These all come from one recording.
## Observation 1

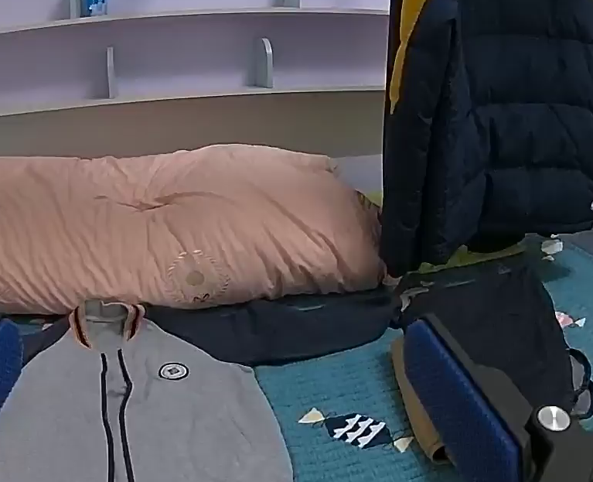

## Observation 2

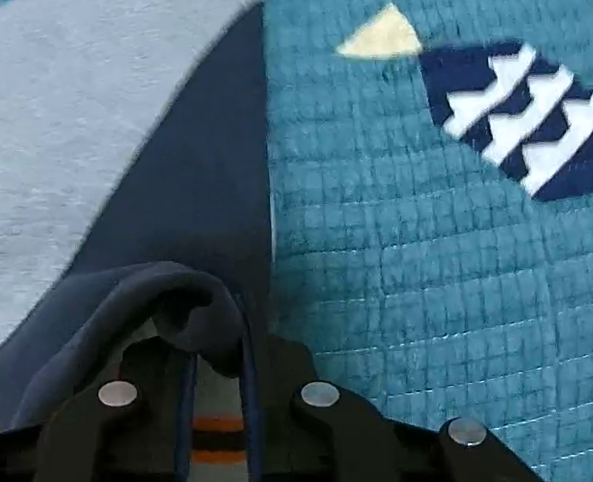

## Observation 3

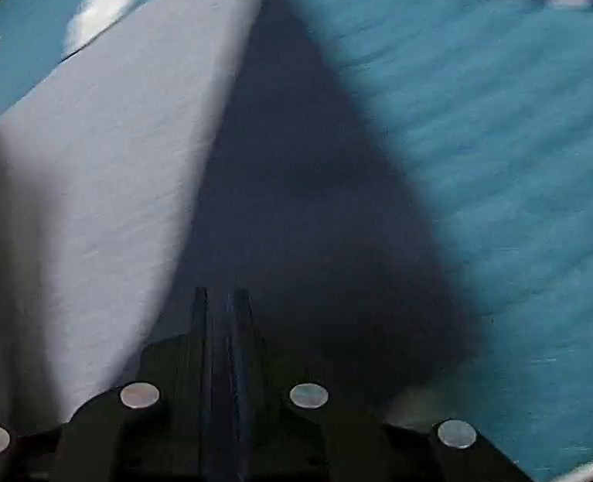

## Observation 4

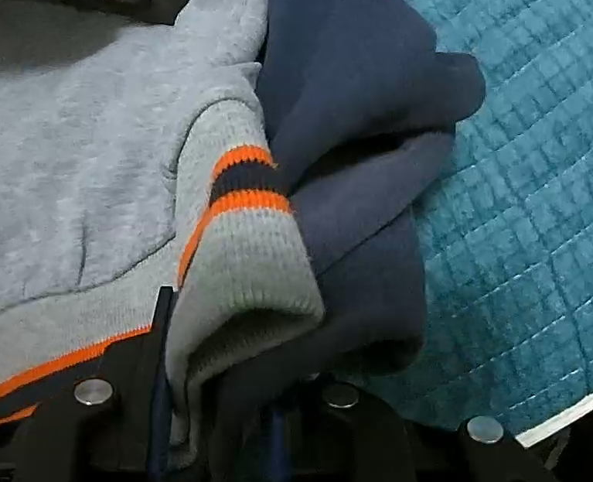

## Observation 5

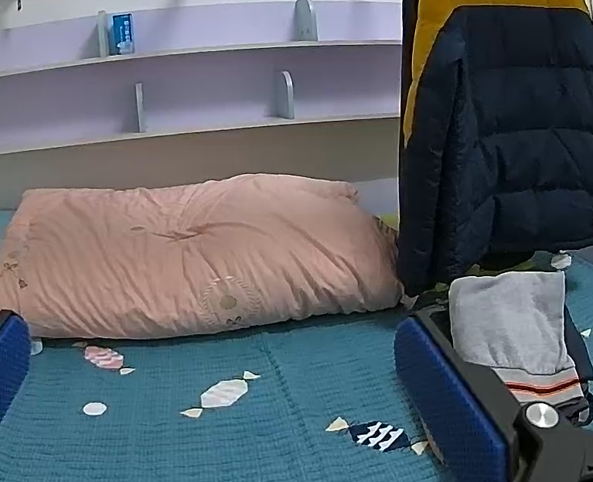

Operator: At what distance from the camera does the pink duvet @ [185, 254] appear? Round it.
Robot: 98 centimeters
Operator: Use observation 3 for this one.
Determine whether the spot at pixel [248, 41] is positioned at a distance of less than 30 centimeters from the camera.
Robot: Yes
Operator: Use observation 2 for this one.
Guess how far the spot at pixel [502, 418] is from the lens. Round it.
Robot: 16 centimeters
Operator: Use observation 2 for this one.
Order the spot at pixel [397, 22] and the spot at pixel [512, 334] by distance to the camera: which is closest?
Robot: The spot at pixel [512, 334]
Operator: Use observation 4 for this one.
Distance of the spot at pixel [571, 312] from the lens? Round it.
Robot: 12 centimeters
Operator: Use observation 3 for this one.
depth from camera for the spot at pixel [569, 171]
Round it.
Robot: 15 centimeters
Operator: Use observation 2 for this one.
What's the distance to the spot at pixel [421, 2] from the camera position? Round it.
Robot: 21 centimeters
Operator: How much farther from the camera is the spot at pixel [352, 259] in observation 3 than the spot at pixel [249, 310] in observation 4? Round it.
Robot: 9 centimeters
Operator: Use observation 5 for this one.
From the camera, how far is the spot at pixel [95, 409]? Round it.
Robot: 75 centimeters
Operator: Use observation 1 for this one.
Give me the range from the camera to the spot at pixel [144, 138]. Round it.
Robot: 133 centimeters
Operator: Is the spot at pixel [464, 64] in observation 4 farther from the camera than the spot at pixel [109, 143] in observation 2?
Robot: No
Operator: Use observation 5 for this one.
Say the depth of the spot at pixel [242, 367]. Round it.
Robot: 90 centimeters
